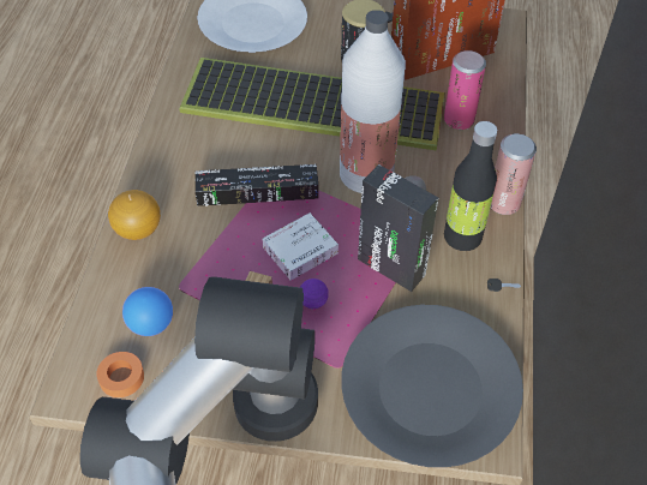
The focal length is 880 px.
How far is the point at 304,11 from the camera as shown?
162.8 centimetres

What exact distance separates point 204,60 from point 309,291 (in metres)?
0.536

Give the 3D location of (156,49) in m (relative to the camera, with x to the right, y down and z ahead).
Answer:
(-0.519, -0.601, 2.775)

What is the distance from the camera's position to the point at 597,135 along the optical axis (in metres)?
1.680

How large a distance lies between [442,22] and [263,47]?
323mm

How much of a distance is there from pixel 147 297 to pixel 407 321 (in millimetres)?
356

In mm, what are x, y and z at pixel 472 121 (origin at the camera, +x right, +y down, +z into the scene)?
(250, -203, 1462)

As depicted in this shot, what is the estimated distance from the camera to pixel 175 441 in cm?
91.1

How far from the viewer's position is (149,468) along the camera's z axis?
0.895 meters

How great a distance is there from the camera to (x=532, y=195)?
242.6 centimetres

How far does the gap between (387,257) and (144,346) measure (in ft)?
1.172

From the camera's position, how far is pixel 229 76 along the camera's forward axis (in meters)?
1.523

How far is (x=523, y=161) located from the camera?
1.259 m

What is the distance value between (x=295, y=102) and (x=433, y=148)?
246 mm

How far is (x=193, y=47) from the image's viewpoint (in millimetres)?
1591

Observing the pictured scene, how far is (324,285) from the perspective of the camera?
1.235 meters

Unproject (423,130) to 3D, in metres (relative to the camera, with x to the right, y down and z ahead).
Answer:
(0.166, -0.187, 1.452)

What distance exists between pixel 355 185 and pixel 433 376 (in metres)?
0.347
